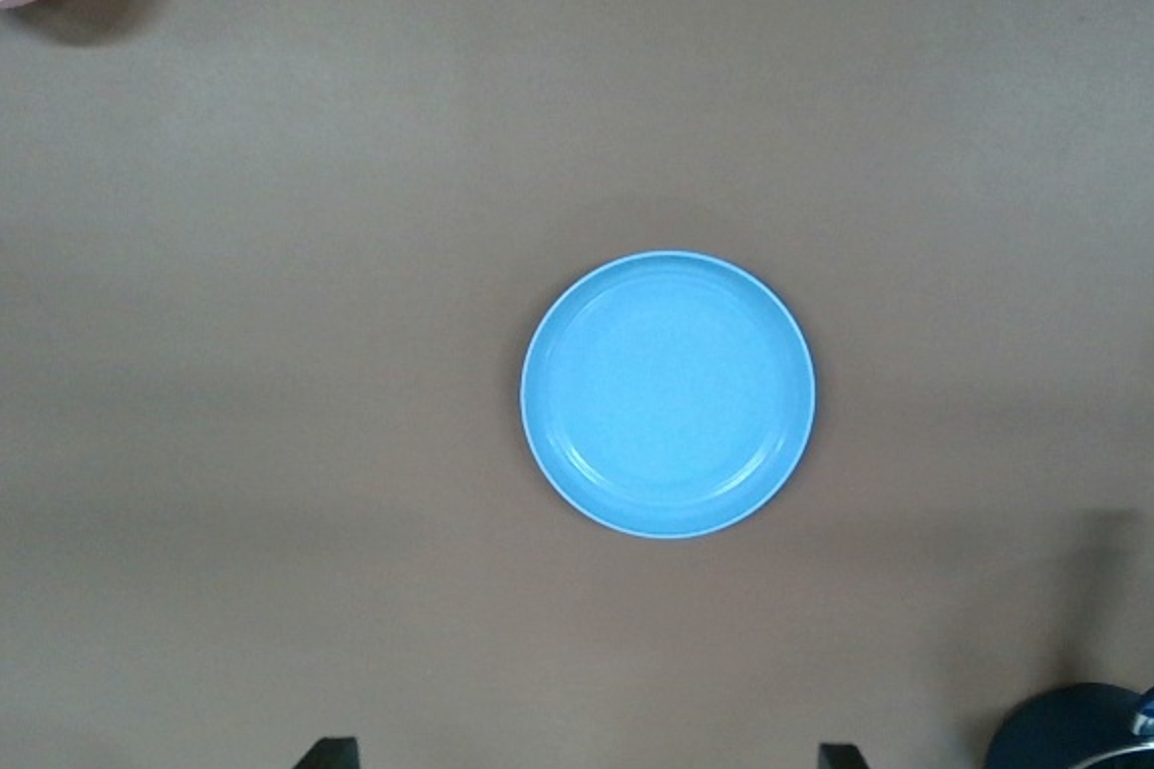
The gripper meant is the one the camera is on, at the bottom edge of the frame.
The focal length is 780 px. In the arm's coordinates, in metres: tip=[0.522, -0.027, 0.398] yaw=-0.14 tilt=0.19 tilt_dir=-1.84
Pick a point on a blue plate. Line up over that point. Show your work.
Blue plate: at (667, 376)
Where the gripper would land: (639, 395)
Error right in the image ≈ 0.019 m
Error up in the image ≈ 0.013 m
Image right, in the arm's axes = (cos(yaw), sin(yaw)) = (cos(-0.14), sin(-0.14)) = (0.990, -0.140)
Image up, in the arm's axes = (-sin(yaw), cos(yaw)) = (0.140, 0.990)
Move = error right * image right + error up * image up = 0.019 * (0.990, -0.140) + 0.013 * (0.140, 0.990) = (0.021, 0.010) m
Goal = tip + move = (0.522, -0.027) + (0.021, 0.010) = (0.543, -0.017) m
Length of the move = sqrt(0.021^2 + 0.010^2) = 0.023 m
Lined up to begin with (within 0.02 m)? 0.023 >= 0.02, so no
